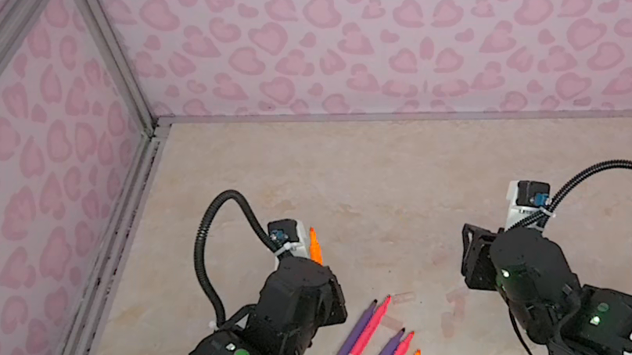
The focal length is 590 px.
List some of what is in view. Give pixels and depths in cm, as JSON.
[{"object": "small pink pen", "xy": [365, 337], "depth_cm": 91.8}, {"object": "small purple pen cap", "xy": [346, 349], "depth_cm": 90.5}]
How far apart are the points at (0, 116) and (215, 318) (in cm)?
48.7
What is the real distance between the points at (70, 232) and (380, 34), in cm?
65.6
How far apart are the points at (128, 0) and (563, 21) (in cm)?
79.5
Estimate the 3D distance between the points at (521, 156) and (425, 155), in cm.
19.2
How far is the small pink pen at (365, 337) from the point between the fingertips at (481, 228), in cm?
27.2
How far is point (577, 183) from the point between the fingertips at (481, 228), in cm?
17.7
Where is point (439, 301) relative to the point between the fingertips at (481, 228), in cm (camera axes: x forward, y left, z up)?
16.1, 4.6, -13.6
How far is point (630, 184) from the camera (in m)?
1.12
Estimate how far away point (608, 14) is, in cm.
108.7
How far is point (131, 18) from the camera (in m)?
1.08
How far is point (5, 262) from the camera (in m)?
0.85
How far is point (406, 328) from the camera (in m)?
0.93
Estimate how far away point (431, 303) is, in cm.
96.3
